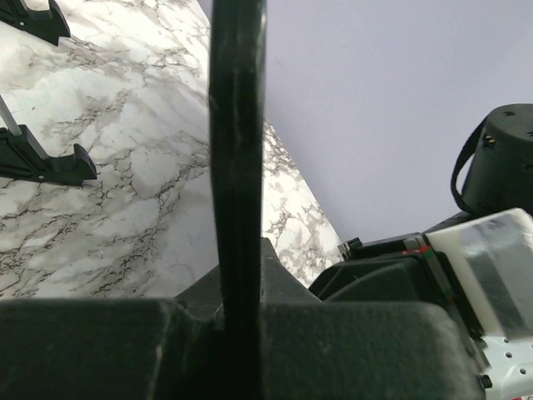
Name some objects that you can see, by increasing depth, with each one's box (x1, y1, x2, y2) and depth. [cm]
black plastic stand: [0, 96, 97, 186], 20.0 cm
black plastic stand: [0, 0, 71, 46], 28.3 cm

